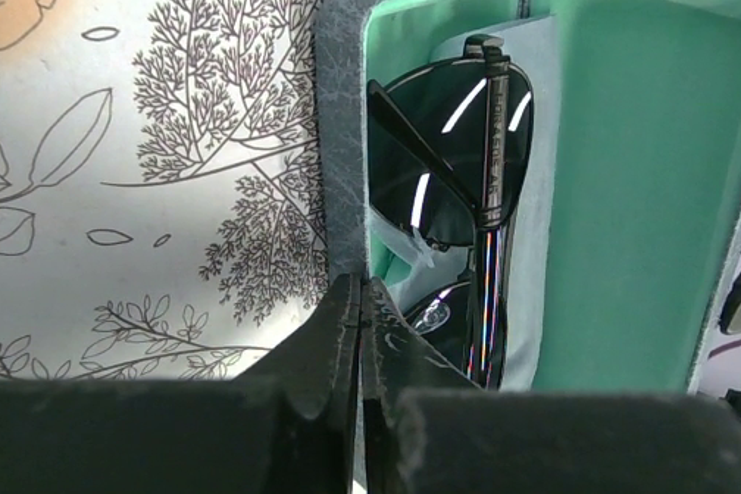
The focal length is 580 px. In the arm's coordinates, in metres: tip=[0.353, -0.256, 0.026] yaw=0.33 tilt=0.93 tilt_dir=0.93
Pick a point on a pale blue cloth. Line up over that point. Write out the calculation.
Pale blue cloth: pixel (530, 224)
Spot straight below the gripper: (320, 270)
Offset right in the image ≈ 0.065 m
Offset up in the image ≈ 0.002 m
Image right, in the arm's axes = (cos(yaw), sin(yaw)) = (cos(0.33), sin(0.33)) = (0.946, 0.324)
Image up, in the arm's axes = (-sin(yaw), cos(yaw)) = (-0.324, 0.946)
Move = offset right × image right + offset up × image up = 0.065 × (0.946, 0.324) + 0.002 × (-0.324, 0.946) = (0.061, 0.023) m
Goal = tip + move = (0.353, -0.256) + (0.061, 0.023) = (0.414, -0.233) m
Length of the move = √(0.061² + 0.023²) = 0.065 m
Lined up to begin with (within 0.02 m)? 0.065 ≥ 0.02, so no
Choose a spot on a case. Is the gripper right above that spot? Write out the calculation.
Case: pixel (340, 121)
Spot straight below the gripper: (320, 270)
Offset right in the image ≈ -0.003 m
Offset up in the image ≈ 0.044 m
Image right, in the arm's axes = (cos(yaw), sin(yaw)) = (cos(0.33), sin(0.33)) = (0.946, 0.324)
Image up, in the arm's axes = (-sin(yaw), cos(yaw)) = (-0.324, 0.946)
Move = offset right × image right + offset up × image up = -0.003 × (0.946, 0.324) + 0.044 × (-0.324, 0.946) = (-0.017, 0.041) m
Goal = tip + move = (0.353, -0.256) + (-0.017, 0.041) = (0.336, -0.215) m
Length of the move = √((-0.017)² + 0.041²) = 0.044 m
Lined up (within 0.02 m)? 0.044 ≥ 0.02, so no
